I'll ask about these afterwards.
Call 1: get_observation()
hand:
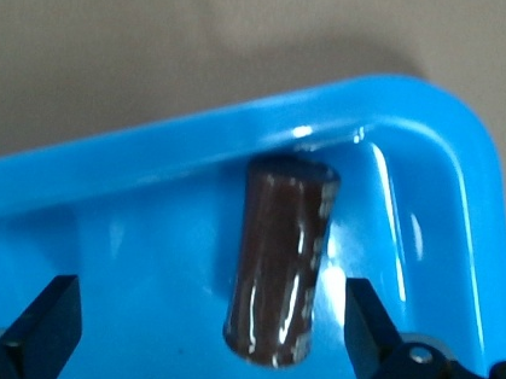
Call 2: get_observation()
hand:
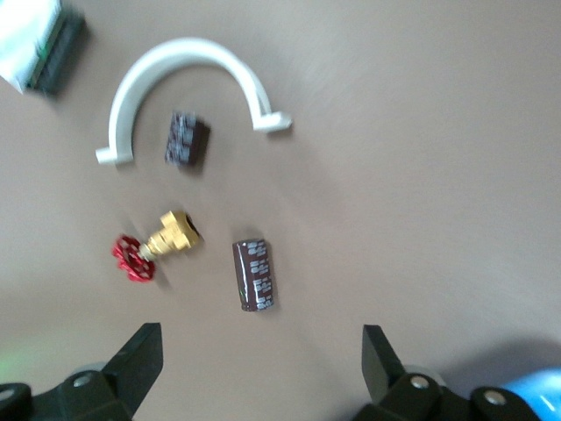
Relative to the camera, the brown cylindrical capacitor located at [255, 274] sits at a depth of 29.8 centimetres.
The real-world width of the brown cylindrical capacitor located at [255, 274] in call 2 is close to 3.3 centimetres.
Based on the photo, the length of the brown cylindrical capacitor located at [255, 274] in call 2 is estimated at 6.3 centimetres.
